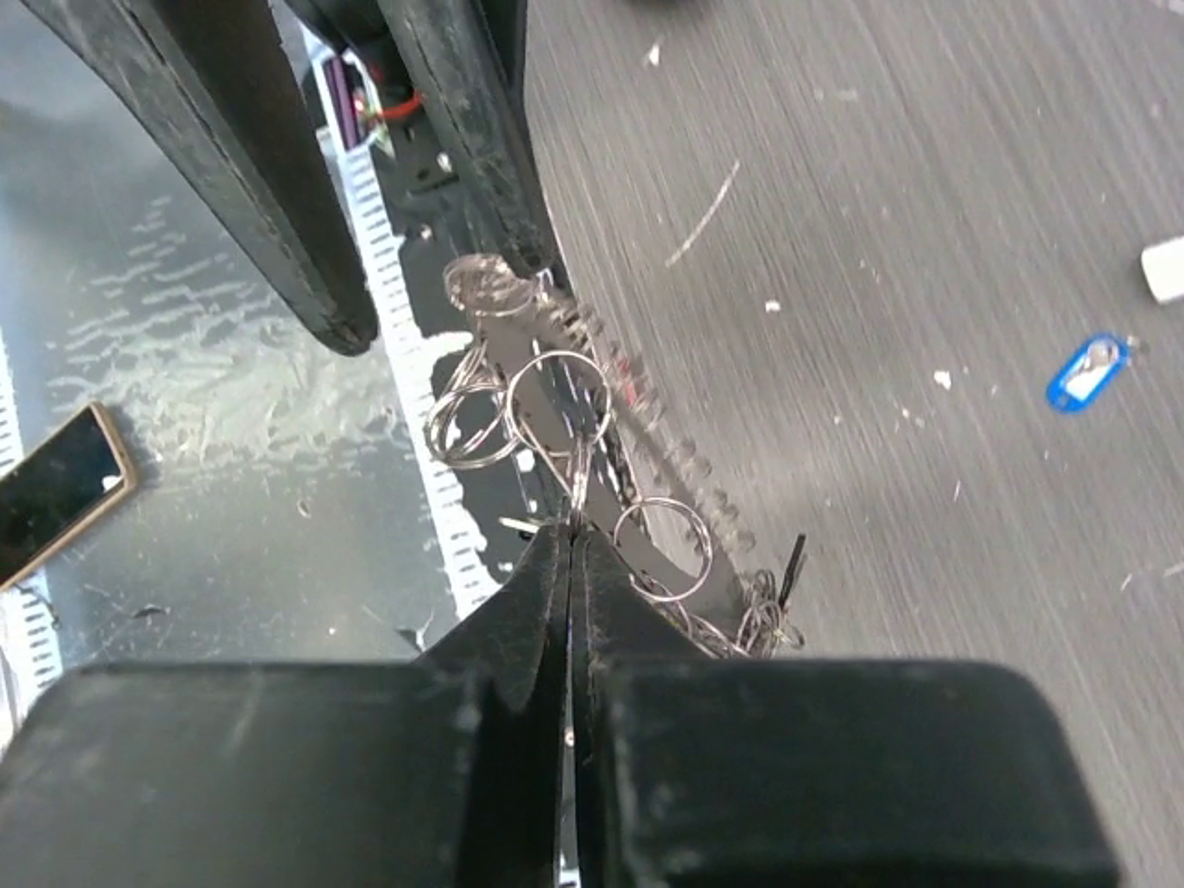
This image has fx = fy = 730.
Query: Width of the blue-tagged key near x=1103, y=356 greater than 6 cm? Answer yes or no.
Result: No.
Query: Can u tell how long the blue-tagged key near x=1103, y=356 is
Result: Approximately 4.9 cm.
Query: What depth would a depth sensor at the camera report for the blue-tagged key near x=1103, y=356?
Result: Approximately 39.5 cm.
